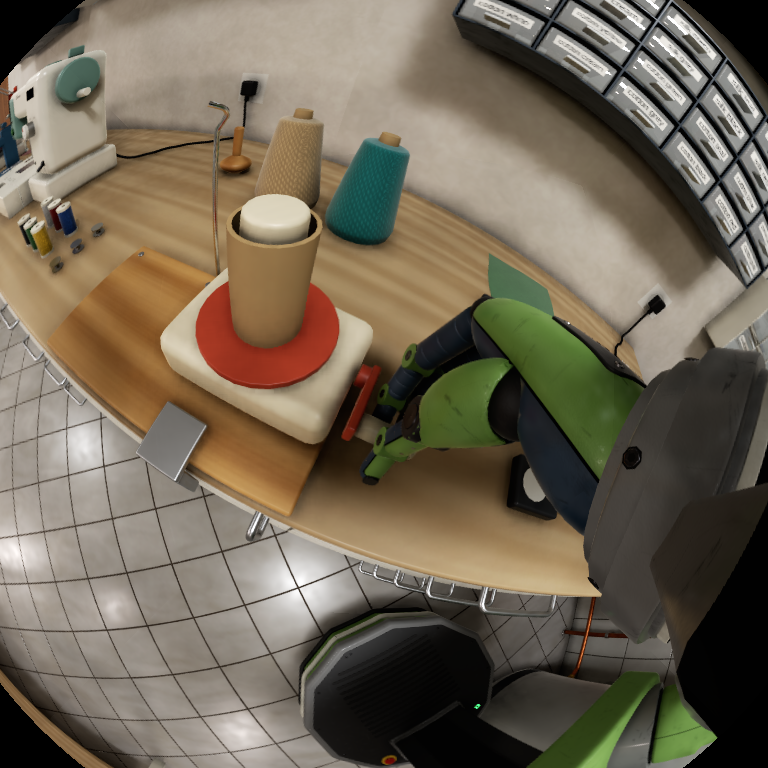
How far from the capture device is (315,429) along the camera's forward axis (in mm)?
173

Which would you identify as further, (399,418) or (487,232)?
(487,232)

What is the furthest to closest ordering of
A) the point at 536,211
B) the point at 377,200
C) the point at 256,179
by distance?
1. the point at 536,211
2. the point at 256,179
3. the point at 377,200

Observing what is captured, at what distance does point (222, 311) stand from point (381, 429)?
0.428 feet

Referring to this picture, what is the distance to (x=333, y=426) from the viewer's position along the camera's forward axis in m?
0.23

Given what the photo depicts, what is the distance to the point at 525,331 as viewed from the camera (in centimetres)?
8.1

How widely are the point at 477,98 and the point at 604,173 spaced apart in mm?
278

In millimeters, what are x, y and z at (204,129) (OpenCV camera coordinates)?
(-475, -674, 461)

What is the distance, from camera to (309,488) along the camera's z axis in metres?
0.20

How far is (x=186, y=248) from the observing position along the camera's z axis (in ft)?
0.88

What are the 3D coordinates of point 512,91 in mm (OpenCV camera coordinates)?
(227, -517, 296)

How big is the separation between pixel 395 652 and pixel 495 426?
892 mm

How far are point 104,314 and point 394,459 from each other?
29.5 centimetres

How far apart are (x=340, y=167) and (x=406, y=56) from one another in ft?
0.93

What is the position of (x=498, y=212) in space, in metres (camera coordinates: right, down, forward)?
(0.238, -0.357, 0.506)

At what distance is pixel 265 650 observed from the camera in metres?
0.64

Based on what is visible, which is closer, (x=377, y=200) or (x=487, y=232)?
(x=377, y=200)

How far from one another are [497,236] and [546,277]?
141 millimetres

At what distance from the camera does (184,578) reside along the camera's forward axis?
672 millimetres

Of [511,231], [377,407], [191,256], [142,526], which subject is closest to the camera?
[377,407]

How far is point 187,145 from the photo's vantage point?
1.346ft

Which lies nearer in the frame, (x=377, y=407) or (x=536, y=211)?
(x=377, y=407)

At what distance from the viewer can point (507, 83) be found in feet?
0.94
